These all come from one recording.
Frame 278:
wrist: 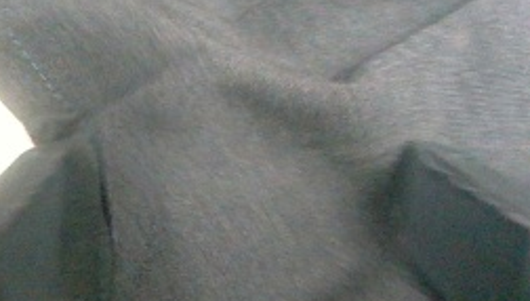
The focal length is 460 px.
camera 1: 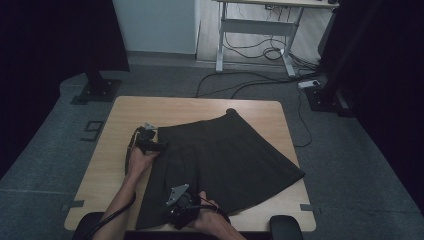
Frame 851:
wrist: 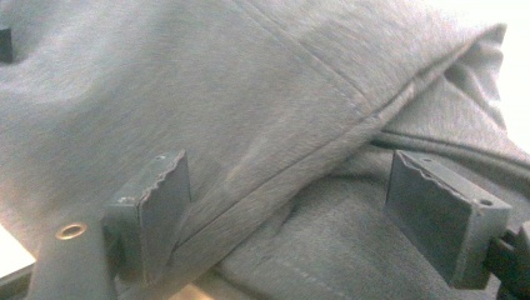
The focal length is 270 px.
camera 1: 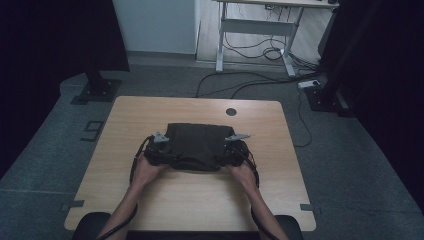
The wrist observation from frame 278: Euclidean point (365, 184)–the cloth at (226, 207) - 1.2 inches
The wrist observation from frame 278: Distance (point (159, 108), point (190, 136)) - 0.4 inches
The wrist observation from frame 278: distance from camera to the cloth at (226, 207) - 3.8 inches
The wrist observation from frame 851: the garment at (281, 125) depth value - 4.5 inches
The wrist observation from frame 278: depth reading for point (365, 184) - 4.1 inches
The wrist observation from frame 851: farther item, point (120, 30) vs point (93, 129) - point (120, 30)
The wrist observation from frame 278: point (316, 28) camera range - 4.8 inches
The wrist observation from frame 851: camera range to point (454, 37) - 5.1 inches
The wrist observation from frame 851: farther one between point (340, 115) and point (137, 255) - point (340, 115)
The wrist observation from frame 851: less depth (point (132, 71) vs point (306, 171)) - point (306, 171)
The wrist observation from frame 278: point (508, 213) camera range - 2.9 inches
